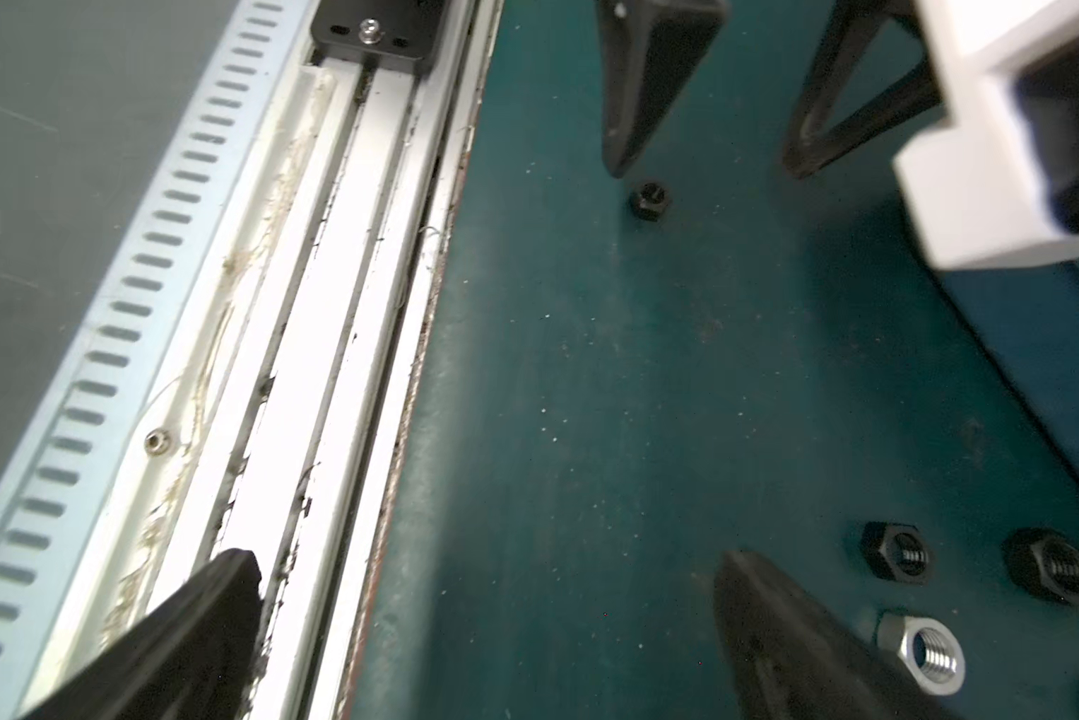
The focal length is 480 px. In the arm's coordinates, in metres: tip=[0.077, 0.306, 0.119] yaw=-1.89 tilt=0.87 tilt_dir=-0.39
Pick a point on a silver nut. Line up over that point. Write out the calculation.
Silver nut: at (919, 640)
Spot straight below the gripper: (455, 553)
Gap right in the picture ≈ 0.192 m
Gap up in the picture ≈ -0.029 m
Picture right, in the arm's axes = (cos(yaw), sin(yaw)) = (cos(-1.89), sin(-1.89)) = (-0.314, -0.949)
Picture up, in the arm's axes = (-sin(yaw), cos(yaw)) = (0.949, -0.314)
Move = gap right * picture right + gap up * picture up = 0.192 * (-0.314, -0.949) + (-0.029) * (0.949, -0.314) = (-0.088, -0.173) m
New position = tip + move = (0.077, 0.306) + (-0.088, -0.173) = (-0.011, 0.133) m
Length of the move = sqrt((-0.088)^2 + (-0.173)^2) = 0.194 m
Lined up before moving (within 0.02 m)? 0.194 >= 0.02, so no
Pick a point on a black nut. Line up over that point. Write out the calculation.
Black nut: at (896, 552)
Spot straight below the gripper: (455, 553)
Gap right in the picture ≈ 0.185 m
Gap up in the picture ≈ 0.002 m
Picture right, in the arm's axes = (cos(yaw), sin(yaw)) = (cos(-1.89), sin(-1.89)) = (-0.314, -0.949)
Picture up, in the arm's axes = (-sin(yaw), cos(yaw)) = (0.949, -0.314)
Move = gap right * picture right + gap up * picture up = 0.185 * (-0.314, -0.949) + 0.002 * (0.949, -0.314) = (-0.056, -0.176) m
New position = tip + move = (0.077, 0.306) + (-0.056, -0.176) = (0.021, 0.130) m
Length of the move = sqrt((-0.056)^2 + (-0.176)^2) = 0.185 m
Lined up before moving (within 0.02 m)? 0.185 >= 0.02, so no
